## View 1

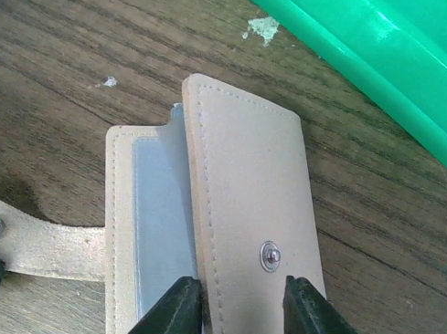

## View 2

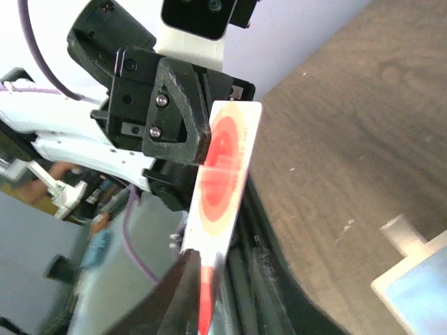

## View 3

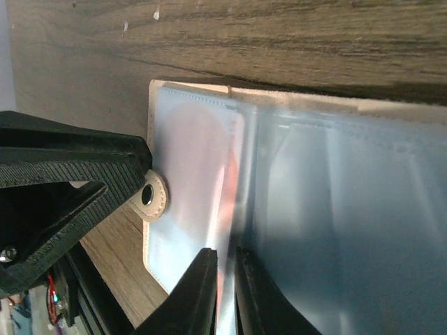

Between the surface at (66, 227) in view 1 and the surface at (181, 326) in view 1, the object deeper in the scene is the surface at (66, 227) in view 1.
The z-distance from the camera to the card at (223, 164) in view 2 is 4.0 inches.
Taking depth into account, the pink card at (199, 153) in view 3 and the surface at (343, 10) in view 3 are 2.5 inches apart.
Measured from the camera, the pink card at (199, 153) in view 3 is 4.1 inches away.
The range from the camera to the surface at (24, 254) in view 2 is 73.1 inches.
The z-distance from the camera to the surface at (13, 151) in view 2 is 17.3 inches.
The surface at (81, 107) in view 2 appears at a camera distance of 12.9 inches.
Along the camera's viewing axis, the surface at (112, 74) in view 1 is 6.5 inches out.
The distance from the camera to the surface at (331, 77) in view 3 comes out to 2.8 inches.
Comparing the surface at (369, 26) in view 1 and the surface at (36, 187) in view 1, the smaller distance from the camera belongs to the surface at (369, 26) in view 1.
